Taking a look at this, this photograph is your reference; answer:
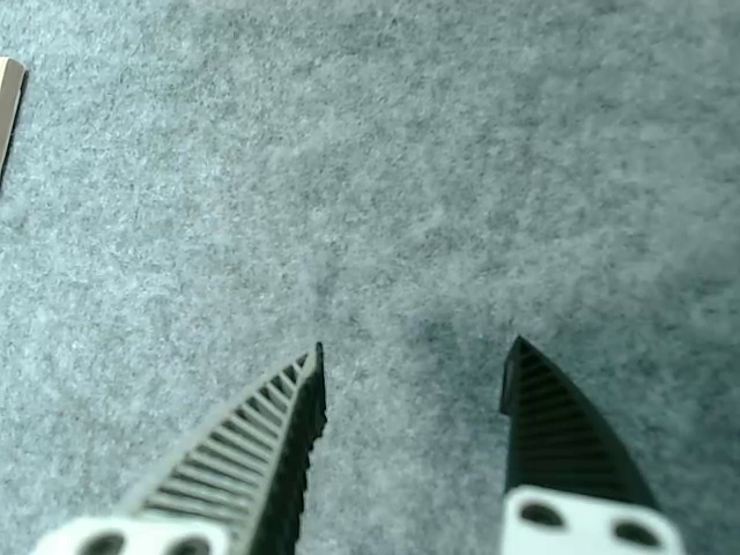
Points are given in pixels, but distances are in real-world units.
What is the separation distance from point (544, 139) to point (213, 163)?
11.4cm

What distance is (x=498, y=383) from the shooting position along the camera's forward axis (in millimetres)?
138

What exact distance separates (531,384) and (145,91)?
18.9 cm

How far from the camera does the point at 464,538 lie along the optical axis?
0.137m

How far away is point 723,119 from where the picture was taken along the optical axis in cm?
12.6

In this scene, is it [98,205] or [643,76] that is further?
[98,205]

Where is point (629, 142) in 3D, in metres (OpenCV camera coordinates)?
(0.066, -0.035, 0.134)

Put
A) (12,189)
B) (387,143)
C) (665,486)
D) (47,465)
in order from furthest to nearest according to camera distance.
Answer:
(12,189)
(47,465)
(387,143)
(665,486)

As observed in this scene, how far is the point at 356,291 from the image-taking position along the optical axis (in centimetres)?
15.9

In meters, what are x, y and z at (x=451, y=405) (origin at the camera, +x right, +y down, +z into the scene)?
(0.022, 0.035, 0.143)

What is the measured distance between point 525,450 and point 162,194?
0.164 meters

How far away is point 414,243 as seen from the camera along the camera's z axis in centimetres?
15.4

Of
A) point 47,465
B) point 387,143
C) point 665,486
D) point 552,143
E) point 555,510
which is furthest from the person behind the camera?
point 47,465

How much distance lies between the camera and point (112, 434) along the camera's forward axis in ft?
0.634

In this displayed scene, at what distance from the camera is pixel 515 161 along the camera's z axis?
0.477ft

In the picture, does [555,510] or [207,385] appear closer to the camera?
[555,510]

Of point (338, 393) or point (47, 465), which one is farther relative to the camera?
point (47, 465)

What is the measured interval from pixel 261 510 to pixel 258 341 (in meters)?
0.100

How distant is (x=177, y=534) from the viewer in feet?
0.219

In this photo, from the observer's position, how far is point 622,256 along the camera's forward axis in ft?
0.429

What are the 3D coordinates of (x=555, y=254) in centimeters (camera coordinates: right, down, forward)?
(4.9, -0.6, 13.8)

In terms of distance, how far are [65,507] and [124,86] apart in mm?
167
